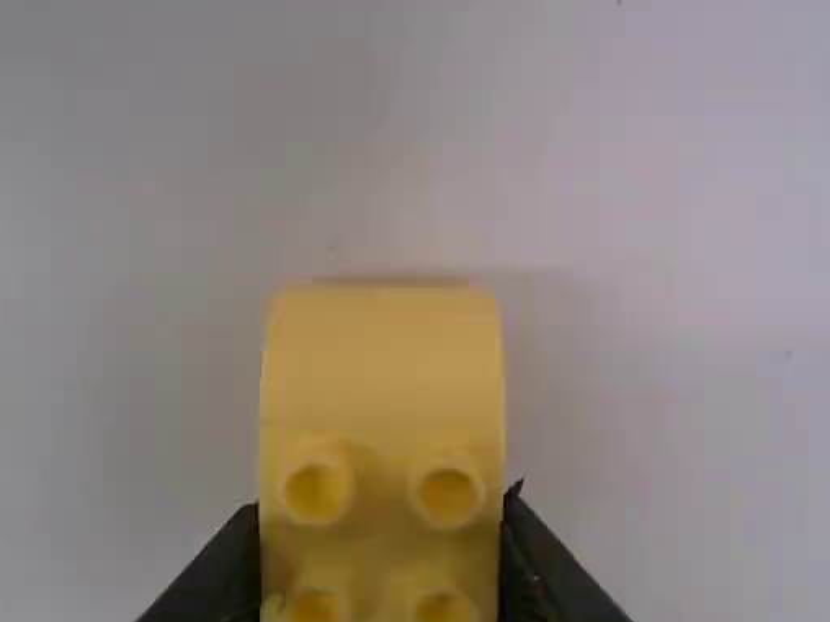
For the TCP to aim directly at the yellow studded block at (384, 399), the required in-plane correction is 0.0 inches right and 1.0 inches up.
